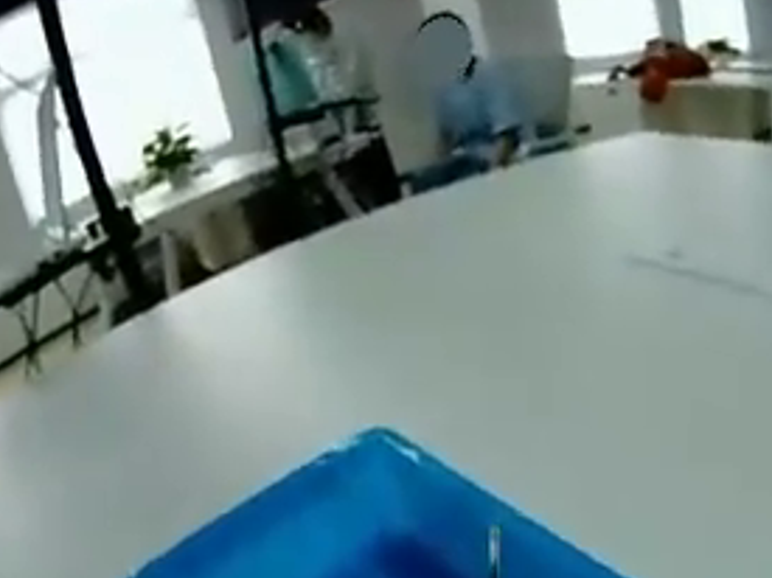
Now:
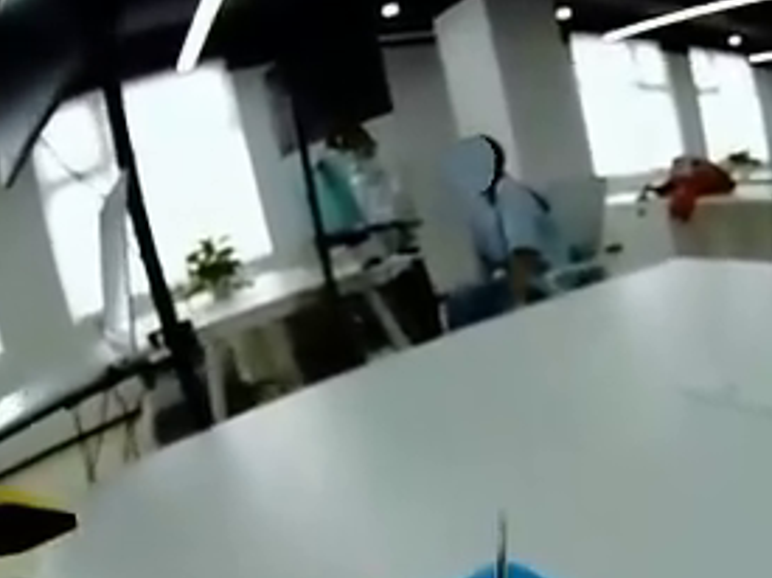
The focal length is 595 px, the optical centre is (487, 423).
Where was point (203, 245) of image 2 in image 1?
[159, 136]
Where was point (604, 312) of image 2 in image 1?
[563, 182]
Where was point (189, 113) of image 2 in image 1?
[144, 6]
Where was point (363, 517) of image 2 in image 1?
[276, 392]
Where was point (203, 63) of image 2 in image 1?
out of view
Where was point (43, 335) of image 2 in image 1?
[0, 242]
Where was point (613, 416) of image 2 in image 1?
[547, 282]
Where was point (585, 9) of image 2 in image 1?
out of view
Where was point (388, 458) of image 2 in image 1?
[310, 330]
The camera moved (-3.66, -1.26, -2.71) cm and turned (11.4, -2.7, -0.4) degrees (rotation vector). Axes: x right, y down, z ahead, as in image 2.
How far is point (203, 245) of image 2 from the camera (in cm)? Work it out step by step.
Match in image 1: (159, 136)
Lens distortion: too large to triangulate
Depth ≈ 279.0 cm
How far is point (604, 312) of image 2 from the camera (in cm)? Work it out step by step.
Match in image 1: (563, 182)
Lens distortion: too large to triangulate
Depth ≈ 82.5 cm
